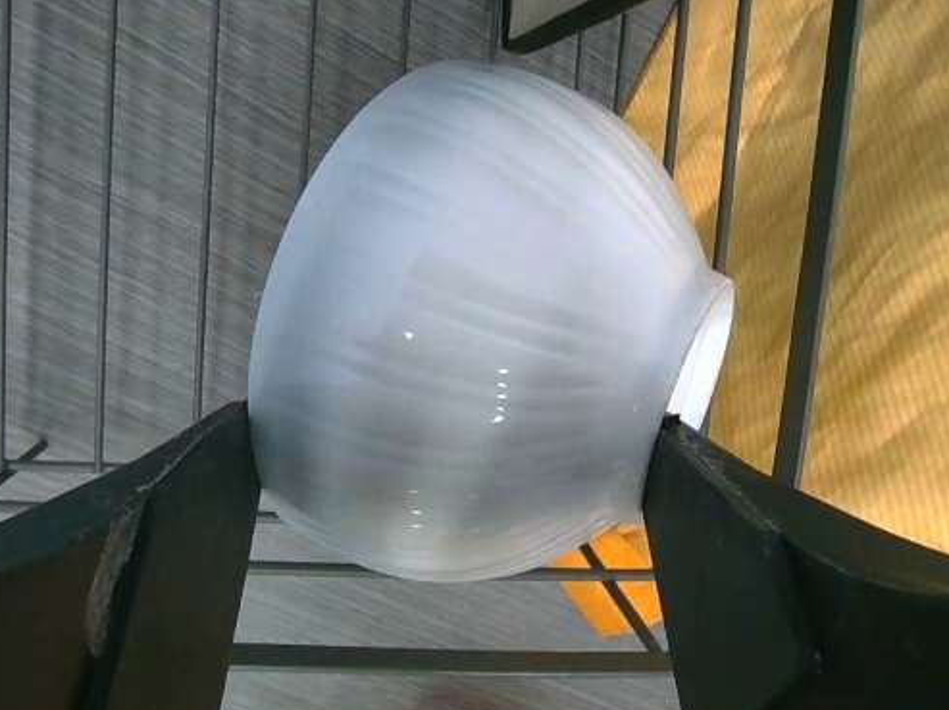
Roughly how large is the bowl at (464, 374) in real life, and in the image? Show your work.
Actual size ≈ 9.5 cm
Edges: (408, 578), (571, 91)
Apparent size = √((571 − 408)² + (578 − 91)²) = 514 px
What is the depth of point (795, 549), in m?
0.08
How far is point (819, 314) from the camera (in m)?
0.18
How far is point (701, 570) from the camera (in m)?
0.11
